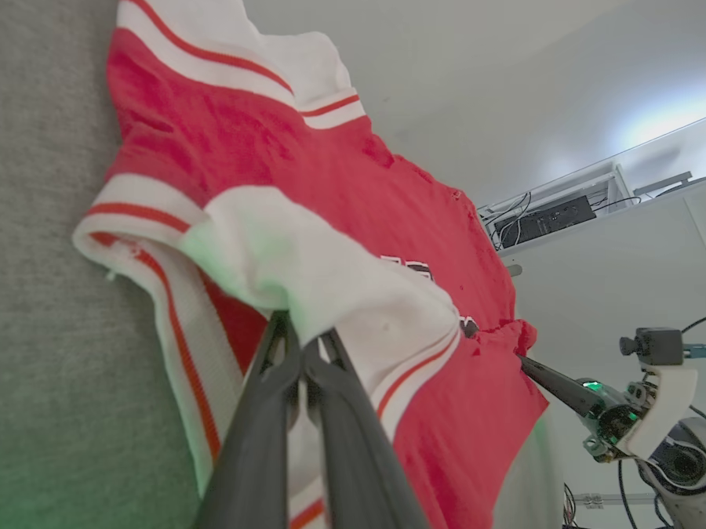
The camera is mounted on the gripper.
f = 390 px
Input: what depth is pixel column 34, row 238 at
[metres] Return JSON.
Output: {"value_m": 0.084}
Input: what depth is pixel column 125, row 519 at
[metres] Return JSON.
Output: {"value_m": 0.083}
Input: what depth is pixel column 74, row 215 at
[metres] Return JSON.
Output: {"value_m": 0.092}
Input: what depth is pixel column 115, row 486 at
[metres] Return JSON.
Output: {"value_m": 0.083}
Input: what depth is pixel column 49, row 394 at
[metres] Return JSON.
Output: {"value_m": 0.078}
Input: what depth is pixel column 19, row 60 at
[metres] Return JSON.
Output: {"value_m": 0.093}
